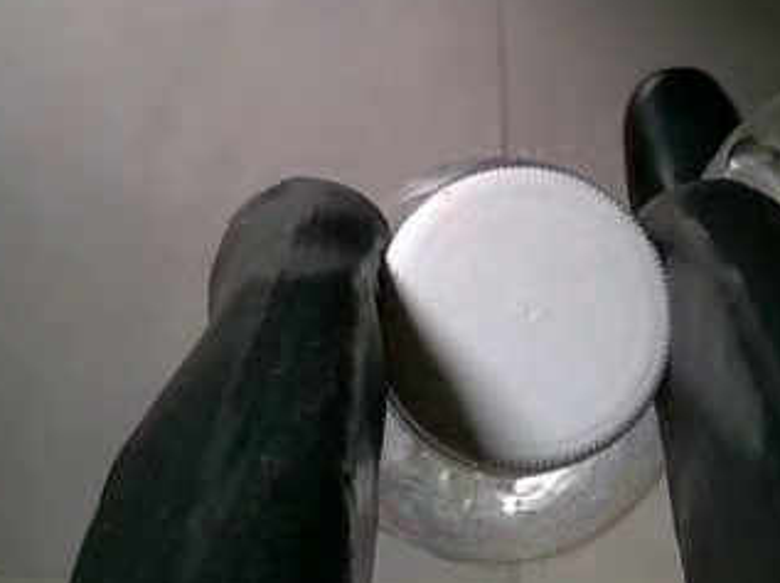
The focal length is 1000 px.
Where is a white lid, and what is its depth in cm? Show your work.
Pixel: (527, 306)
Edge pixels: (527, 166), (527, 468)
Size in the image = 468 - 166 = 302 px
True size ≈ 2.7 cm
Depth = focal length · true size / size in the image = 1000 · 2.7 / 302 = 8.9 cm
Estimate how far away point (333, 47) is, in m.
0.67
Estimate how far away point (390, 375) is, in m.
0.09
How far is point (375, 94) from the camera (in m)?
0.67
